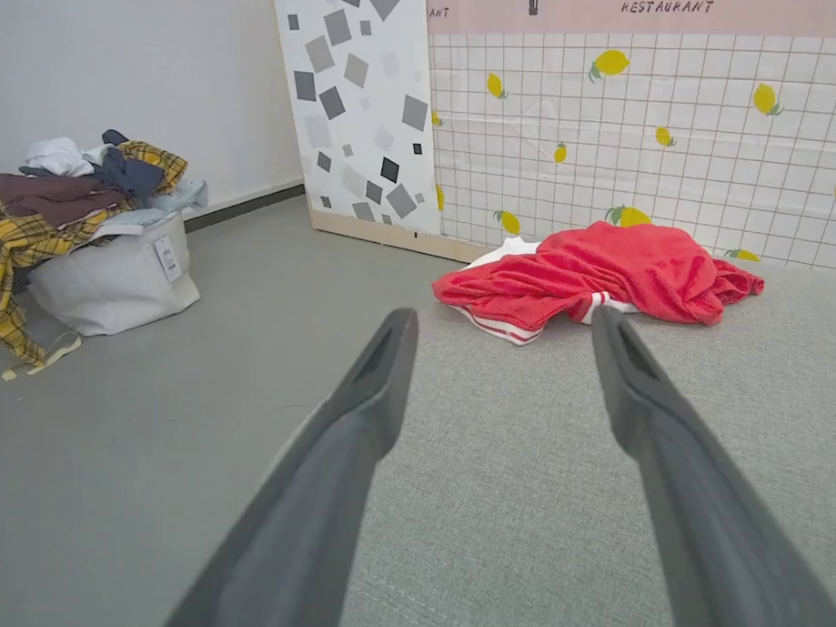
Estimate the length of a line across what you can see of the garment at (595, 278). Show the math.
True size ≈ 28.8 cm
Edges: (436, 295), (733, 265)
Apparent size = √((733 - 436)² + (295 - 265)²) = 299 px
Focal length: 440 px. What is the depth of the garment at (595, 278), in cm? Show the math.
Depth = focal length × true size / apparent size = 440 × 28.8 / 299 = 42.4 cm
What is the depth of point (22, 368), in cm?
96.7
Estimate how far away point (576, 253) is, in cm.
43.1
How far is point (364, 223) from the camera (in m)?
1.460
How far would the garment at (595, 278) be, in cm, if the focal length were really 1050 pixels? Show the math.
Depth = focal length × true size / apparent size = 1050 × 28.8 / 299 = 101.1 cm
